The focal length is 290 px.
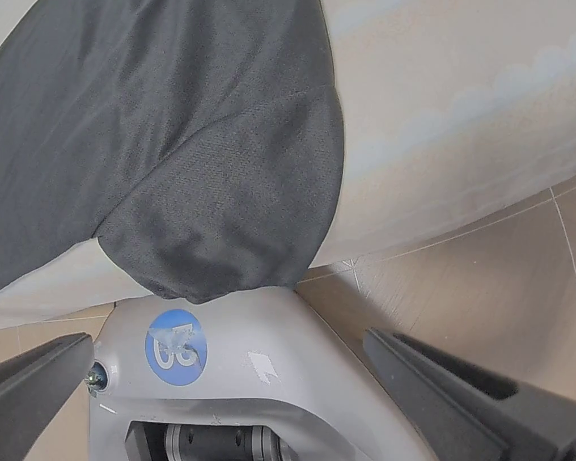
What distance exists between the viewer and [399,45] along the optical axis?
136 mm

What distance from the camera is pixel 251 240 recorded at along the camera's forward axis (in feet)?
0.579

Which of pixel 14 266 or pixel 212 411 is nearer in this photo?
pixel 14 266

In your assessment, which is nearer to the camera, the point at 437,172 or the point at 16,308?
the point at 437,172

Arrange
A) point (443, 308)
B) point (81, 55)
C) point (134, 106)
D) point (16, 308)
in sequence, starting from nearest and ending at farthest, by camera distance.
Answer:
point (134, 106)
point (81, 55)
point (16, 308)
point (443, 308)

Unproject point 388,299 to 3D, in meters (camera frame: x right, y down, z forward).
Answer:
(0.171, 0.117, 0.500)

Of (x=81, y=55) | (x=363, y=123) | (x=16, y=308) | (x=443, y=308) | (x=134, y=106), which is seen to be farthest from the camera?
(x=443, y=308)

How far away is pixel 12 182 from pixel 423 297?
58.8cm

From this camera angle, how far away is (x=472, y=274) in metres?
0.464

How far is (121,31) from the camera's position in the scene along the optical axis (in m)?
0.187

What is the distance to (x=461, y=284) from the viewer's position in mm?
467

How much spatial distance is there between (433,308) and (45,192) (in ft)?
1.796

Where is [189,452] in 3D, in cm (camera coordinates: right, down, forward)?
(-12.3, 32.4, 35.7)

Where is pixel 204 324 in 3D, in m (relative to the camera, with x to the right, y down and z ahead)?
(-0.093, 0.110, 0.325)

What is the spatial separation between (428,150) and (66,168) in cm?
24.9

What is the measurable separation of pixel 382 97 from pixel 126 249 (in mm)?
176

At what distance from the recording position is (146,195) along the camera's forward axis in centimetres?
16.1

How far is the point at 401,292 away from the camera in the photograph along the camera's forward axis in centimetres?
49.2

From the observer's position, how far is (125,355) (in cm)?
35.0

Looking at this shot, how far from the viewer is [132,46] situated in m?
0.179

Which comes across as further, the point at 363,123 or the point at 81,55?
the point at 81,55

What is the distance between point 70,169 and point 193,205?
0.117m

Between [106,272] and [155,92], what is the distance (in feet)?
0.465
